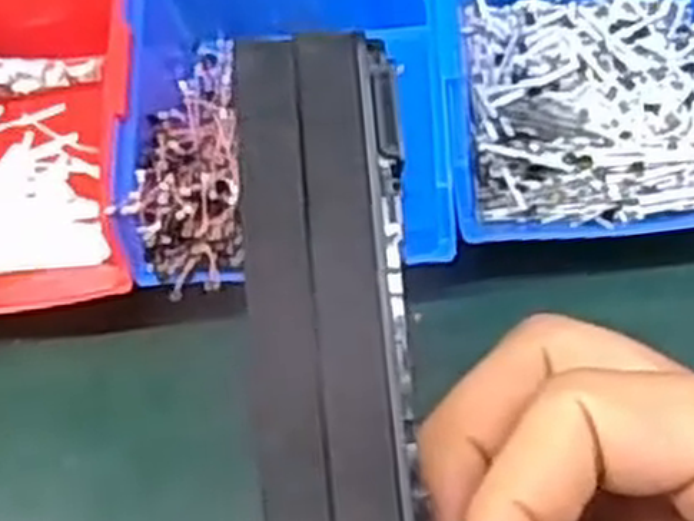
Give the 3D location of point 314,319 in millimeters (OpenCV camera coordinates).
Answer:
(-5, 10, 191)

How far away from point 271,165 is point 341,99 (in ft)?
0.056

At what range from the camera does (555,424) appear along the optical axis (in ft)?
0.613

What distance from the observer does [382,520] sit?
183 millimetres

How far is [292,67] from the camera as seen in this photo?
0.203 m

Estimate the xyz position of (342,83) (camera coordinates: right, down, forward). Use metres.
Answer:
(0.000, -0.031, 0.202)

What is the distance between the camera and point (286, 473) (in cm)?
18.5

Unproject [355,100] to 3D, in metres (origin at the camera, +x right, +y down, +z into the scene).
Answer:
(0.002, -0.028, 0.201)

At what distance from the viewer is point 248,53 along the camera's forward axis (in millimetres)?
204

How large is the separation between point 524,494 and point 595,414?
19mm

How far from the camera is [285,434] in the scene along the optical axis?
7.32 inches

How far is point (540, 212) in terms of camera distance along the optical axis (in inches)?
17.25

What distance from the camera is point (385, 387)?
0.619ft

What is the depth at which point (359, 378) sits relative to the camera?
0.189 m
